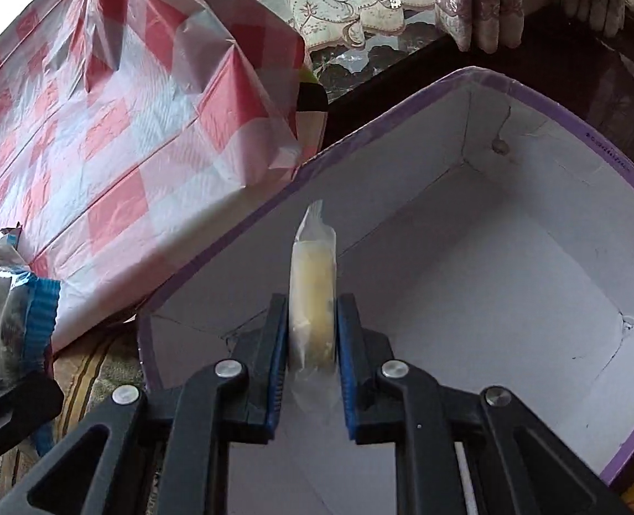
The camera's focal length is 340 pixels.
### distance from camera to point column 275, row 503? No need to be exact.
20 centimeters

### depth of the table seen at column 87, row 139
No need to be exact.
26 centimeters

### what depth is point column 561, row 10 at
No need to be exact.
84 centimeters

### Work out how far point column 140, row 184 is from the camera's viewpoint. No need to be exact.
21 centimeters

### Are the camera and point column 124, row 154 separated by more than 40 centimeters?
no

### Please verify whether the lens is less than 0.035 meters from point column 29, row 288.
no

